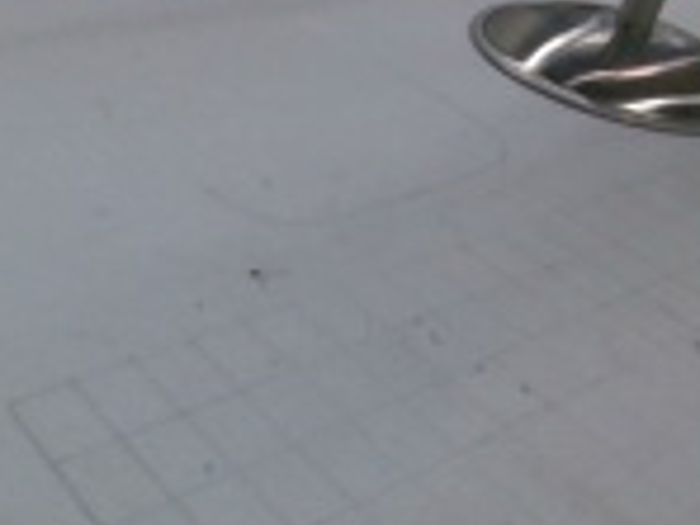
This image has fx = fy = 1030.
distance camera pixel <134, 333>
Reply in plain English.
Pixel <134, 333> is at a depth of 11.5 in.
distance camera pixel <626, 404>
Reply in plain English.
Pixel <626, 404> is at a depth of 12.5 in.
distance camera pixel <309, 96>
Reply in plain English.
Pixel <309, 96> is at a depth of 17.7 in.
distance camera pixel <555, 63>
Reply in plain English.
Pixel <555, 63> is at a depth of 20.6 in.
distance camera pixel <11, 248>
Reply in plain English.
Pixel <11, 248> is at a depth of 12.3 in.
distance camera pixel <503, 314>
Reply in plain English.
Pixel <503, 314> is at a depth of 13.5 in.
